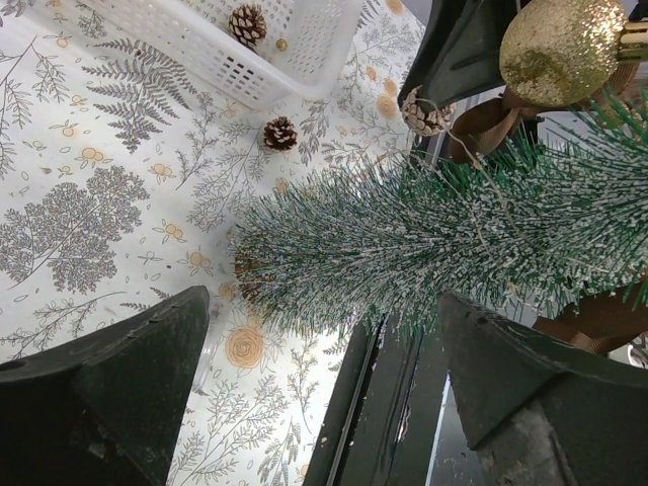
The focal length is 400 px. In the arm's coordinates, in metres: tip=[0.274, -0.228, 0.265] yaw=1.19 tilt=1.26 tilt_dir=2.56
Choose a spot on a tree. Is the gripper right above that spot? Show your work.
Tree: pixel (370, 240)
Spot straight below the gripper: (171, 344)
Gap right in the picture ≈ 0.054 m
Gap up in the picture ≈ 0.045 m
Picture right, in the arm's axes = (cos(yaw), sin(yaw)) = (cos(1.19), sin(1.19)) = (0.372, 0.928)
Picture up, in the arm's axes = (-sin(yaw), cos(yaw)) = (-0.928, 0.372)
Move = gap right × picture right + gap up × picture up = 0.054 × (0.372, 0.928) + 0.045 × (-0.928, 0.372) = (-0.022, 0.067) m
Target = tip + move = (0.274, -0.228) + (-0.022, 0.067) = (0.252, -0.161) m
Length of the move = √((-0.022)² + 0.067²) = 0.071 m
Lined up (within 0.02 m)? 0.071 ≥ 0.02, so no
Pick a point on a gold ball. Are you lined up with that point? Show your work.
Gold ball: pixel (559, 50)
Spot straight below the gripper: (171, 344)
Gap right in the picture ≈ 0.035 m
Gap up in the picture ≈ 0.069 m
Picture right, in the arm's axes = (cos(yaw), sin(yaw)) = (cos(1.19), sin(1.19)) = (0.372, 0.928)
Picture up, in the arm's axes = (-sin(yaw), cos(yaw)) = (-0.928, 0.372)
Move = gap right × picture right + gap up × picture up = 0.035 × (0.372, 0.928) + 0.069 × (-0.928, 0.372) = (-0.051, 0.058) m
Target = tip + move = (0.274, -0.228) + (-0.051, 0.058) = (0.223, -0.170) m
Length of the move = √((-0.051)² + 0.058²) = 0.077 m
Lined up (within 0.02 m)? 0.077 ≥ 0.02, so no
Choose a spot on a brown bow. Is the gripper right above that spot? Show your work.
Brown bow: pixel (493, 120)
Spot straight below the gripper: (171, 344)
Gap right in the picture ≈ 0.094 m
Gap up in the picture ≈ 0.104 m
Picture right, in the arm's axes = (cos(yaw), sin(yaw)) = (cos(1.19), sin(1.19)) = (0.372, 0.928)
Picture up, in the arm's axes = (-sin(yaw), cos(yaw)) = (-0.928, 0.372)
Move = gap right × picture right + gap up × picture up = 0.094 × (0.372, 0.928) + 0.104 × (-0.928, 0.372) = (-0.062, 0.126) m
Target = tip + move = (0.274, -0.228) + (-0.062, 0.126) = (0.212, -0.102) m
Length of the move = √((-0.062)² + 0.126²) = 0.140 m
Lined up (within 0.02 m)? 0.140 ≥ 0.02, so no
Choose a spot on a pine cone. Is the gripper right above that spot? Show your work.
Pine cone: pixel (279, 136)
Spot straight below the gripper: (171, 344)
Gap right in the picture ≈ 0.077 m
Gap up in the picture ≈ 0.225 m
Picture right, in the arm's axes = (cos(yaw), sin(yaw)) = (cos(1.19), sin(1.19)) = (0.372, 0.928)
Picture up, in the arm's axes = (-sin(yaw), cos(yaw)) = (-0.928, 0.372)
Move = gap right × picture right + gap up × picture up = 0.077 × (0.372, 0.928) + 0.225 × (-0.928, 0.372) = (-0.180, 0.155) m
Target = tip + move = (0.274, -0.228) + (-0.180, 0.155) = (0.094, -0.073) m
Length of the move = √((-0.180)² + 0.155²) = 0.238 m
Lined up (within 0.02 m)? 0.238 ≥ 0.02, so no
